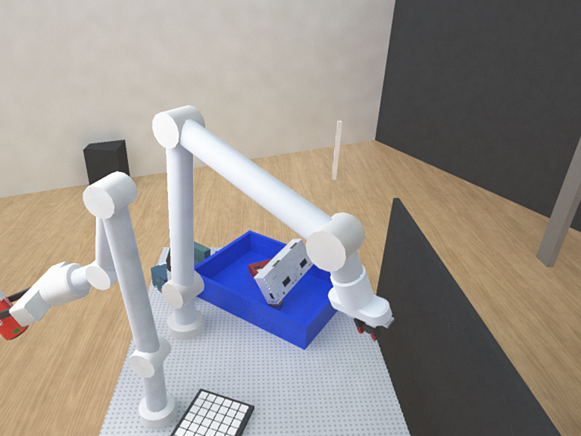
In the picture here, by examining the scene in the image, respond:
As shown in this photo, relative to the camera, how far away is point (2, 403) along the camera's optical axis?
190.1 cm

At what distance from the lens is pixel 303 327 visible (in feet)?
3.51

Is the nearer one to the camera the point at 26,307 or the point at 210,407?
the point at 26,307

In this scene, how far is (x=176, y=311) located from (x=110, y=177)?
0.51 meters

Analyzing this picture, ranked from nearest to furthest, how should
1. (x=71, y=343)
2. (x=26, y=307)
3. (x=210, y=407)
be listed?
(x=26, y=307)
(x=210, y=407)
(x=71, y=343)

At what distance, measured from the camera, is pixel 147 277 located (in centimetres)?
276.0

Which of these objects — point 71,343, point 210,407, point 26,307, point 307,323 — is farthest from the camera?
point 71,343

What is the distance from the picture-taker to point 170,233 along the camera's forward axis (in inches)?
38.78

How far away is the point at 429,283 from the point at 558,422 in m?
1.36

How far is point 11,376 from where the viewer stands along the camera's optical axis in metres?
2.03

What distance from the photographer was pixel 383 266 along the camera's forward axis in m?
1.58

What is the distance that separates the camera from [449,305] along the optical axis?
1.06 meters

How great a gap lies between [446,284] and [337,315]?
314 mm

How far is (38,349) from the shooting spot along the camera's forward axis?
218.5 cm

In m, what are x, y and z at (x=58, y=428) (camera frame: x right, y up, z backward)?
(-0.968, -0.881, -1.807)

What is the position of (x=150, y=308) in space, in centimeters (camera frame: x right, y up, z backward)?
(-25.3, -16.5, -78.4)

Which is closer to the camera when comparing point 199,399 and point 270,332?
point 199,399

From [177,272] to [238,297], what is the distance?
20.4cm

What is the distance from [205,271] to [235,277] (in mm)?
101

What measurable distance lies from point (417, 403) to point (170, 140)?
99.5cm

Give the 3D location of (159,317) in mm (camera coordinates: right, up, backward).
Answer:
(-357, -270, -1180)

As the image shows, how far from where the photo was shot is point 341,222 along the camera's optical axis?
0.69 m
